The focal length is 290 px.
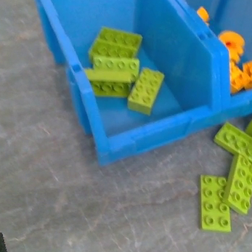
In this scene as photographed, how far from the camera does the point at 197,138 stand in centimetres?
37.3

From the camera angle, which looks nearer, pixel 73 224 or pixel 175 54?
pixel 73 224

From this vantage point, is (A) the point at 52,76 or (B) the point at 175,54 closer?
(B) the point at 175,54

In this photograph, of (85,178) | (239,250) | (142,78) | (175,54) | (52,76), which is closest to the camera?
(239,250)

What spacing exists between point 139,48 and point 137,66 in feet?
0.22

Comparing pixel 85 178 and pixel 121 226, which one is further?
pixel 85 178

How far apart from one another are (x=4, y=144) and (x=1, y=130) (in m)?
0.02

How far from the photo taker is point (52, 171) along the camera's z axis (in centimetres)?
34.1

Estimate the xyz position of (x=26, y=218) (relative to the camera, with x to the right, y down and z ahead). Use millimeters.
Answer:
(-107, 101, 308)

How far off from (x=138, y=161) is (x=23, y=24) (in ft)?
1.03

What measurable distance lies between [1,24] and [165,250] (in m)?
0.44

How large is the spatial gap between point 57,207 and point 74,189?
27mm

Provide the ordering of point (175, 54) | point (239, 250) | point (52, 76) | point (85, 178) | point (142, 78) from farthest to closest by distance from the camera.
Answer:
1. point (52, 76)
2. point (142, 78)
3. point (175, 54)
4. point (85, 178)
5. point (239, 250)

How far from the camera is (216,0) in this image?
0.49m

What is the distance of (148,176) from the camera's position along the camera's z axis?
1.114 ft

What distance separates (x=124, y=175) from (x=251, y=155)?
159 millimetres

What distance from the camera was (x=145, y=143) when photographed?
32.0 cm

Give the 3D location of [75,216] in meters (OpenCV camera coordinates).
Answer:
(-0.055, 0.099, 0.311)

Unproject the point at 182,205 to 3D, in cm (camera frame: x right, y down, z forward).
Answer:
(6.5, 9.1, 32.1)

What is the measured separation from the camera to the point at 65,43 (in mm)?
300

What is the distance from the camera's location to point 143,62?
0.44m

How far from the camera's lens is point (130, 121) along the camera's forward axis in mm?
382

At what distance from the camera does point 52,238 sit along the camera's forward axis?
297mm
